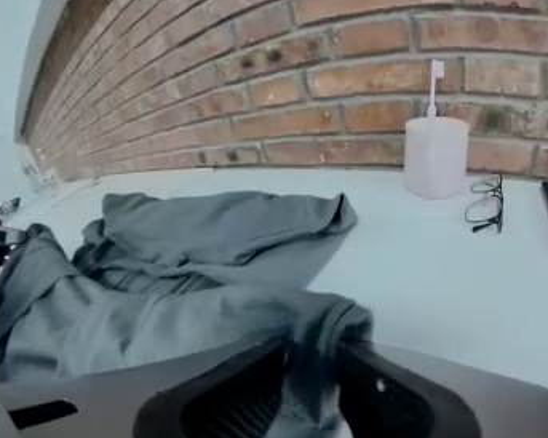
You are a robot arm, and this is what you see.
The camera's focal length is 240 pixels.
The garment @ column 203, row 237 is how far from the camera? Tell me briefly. The garment @ column 203, row 237 is at a depth of 277 mm.
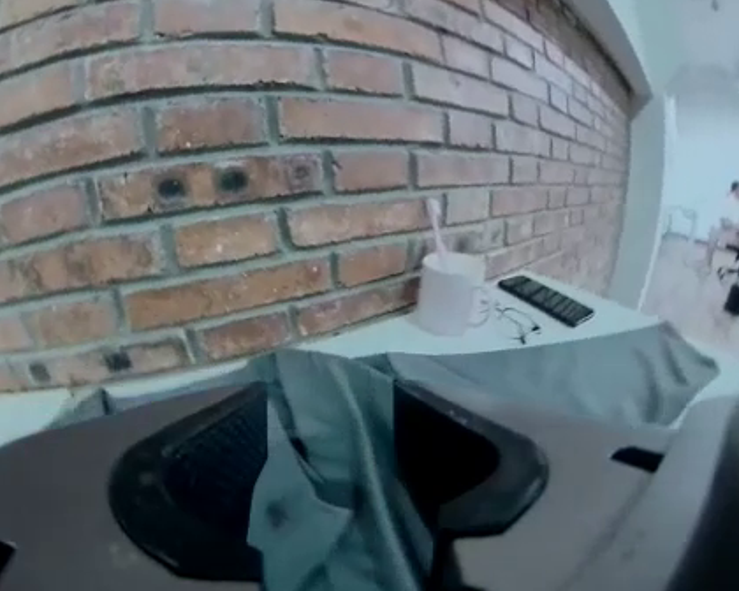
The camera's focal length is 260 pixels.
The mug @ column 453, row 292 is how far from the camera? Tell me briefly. The mug @ column 453, row 292 is at a depth of 332 mm.
